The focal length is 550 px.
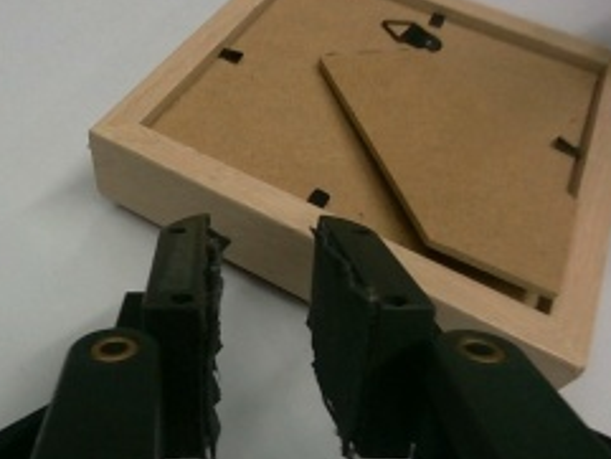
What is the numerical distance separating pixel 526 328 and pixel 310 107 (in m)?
0.080

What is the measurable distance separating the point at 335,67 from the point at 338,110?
0.051 ft

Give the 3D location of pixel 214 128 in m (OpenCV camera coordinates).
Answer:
(-0.024, -0.027, 0.145)

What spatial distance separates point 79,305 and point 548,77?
15.6 cm

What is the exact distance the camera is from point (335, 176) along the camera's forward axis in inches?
5.67

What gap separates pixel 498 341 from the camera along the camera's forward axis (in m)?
0.077

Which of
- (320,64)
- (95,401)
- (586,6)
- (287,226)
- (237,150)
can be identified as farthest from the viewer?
(586,6)

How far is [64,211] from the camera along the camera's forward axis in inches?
5.77

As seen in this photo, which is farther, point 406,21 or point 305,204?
point 406,21

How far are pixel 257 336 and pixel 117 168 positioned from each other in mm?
55

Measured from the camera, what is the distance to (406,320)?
0.247 ft

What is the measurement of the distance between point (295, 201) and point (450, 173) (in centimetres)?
4.5

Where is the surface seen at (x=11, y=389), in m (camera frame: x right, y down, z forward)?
(-0.067, 0.036, 0.115)

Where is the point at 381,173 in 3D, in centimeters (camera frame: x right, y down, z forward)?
(1.9, -1.4, 14.8)

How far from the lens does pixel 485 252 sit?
0.437 ft

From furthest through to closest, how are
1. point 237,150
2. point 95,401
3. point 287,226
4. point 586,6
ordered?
point 586,6, point 237,150, point 287,226, point 95,401

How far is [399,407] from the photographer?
0.262 ft

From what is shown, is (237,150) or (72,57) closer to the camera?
(237,150)

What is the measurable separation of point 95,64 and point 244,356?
4.70 inches

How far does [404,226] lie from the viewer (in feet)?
0.456

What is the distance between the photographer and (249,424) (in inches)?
4.80

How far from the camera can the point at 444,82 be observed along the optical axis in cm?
17.2
